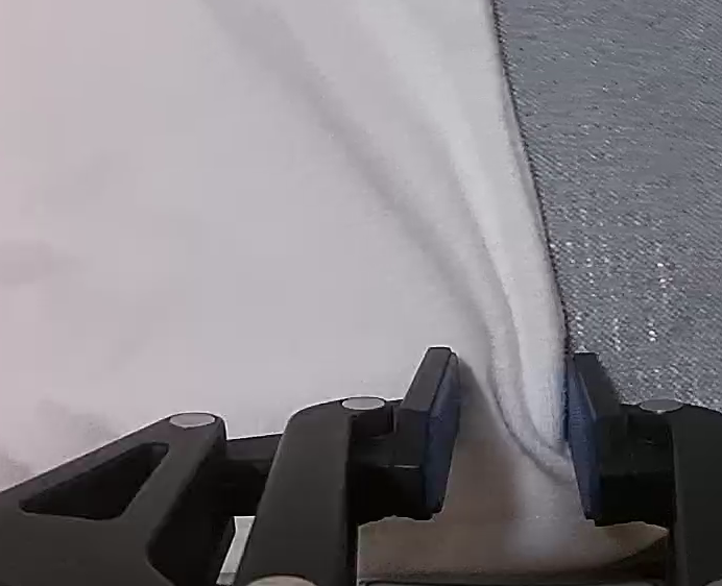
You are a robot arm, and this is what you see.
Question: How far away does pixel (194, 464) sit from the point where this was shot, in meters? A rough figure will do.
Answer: Its depth is about 0.09 meters.

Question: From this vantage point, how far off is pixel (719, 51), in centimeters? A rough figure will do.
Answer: Maybe 18 centimeters.

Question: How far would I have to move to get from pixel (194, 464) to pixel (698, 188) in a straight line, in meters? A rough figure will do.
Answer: Somewhere around 0.14 meters.

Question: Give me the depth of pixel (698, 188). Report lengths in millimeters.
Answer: It's 171 millimeters away.

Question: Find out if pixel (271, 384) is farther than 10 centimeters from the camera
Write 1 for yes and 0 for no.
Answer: 1

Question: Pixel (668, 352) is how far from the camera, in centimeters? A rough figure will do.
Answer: The depth is 17 centimeters.

